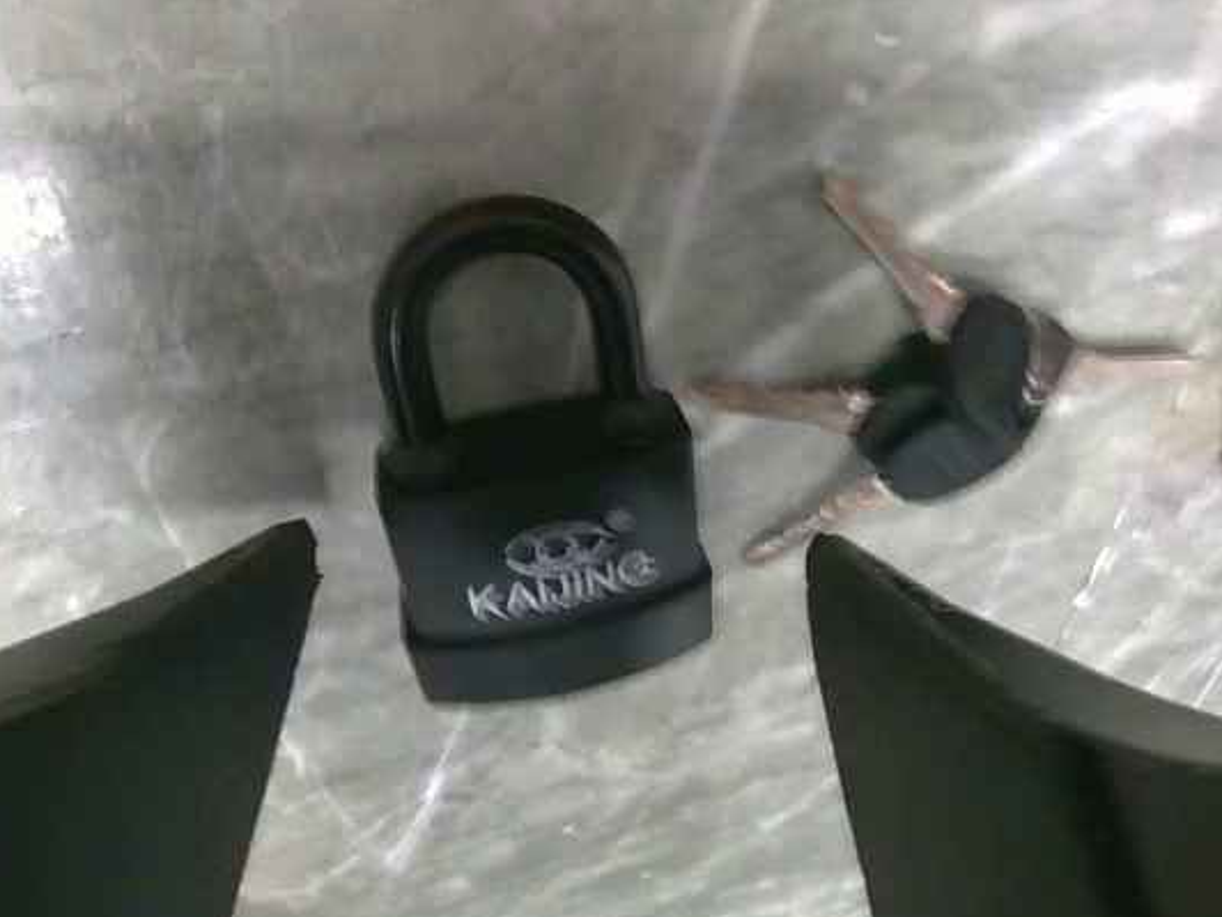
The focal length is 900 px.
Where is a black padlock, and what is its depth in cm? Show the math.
Location: (540, 522)
Endpoints: (377, 467), (686, 423)
Size in pixels = sqrt((686 - 377)**2 + (467 - 423)**2) = 312 px
Physical size ~ 5.1 cm
Depth = focal length * physical size / size in pixels = 900 * 5.1 / 312 = 14.7 cm
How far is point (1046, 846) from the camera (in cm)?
7.1
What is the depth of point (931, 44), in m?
0.142
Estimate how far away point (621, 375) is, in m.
0.148
